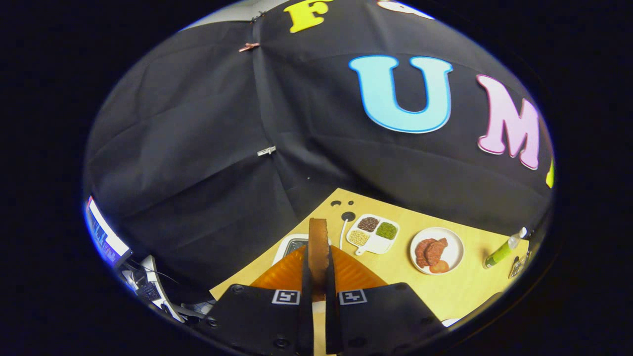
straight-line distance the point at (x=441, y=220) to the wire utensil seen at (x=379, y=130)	Not in frame.
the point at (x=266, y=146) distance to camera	858 mm.
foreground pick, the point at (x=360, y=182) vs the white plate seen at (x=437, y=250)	The white plate seen at (x=437, y=250).
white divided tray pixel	(x=374, y=233)
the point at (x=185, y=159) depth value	538 mm.
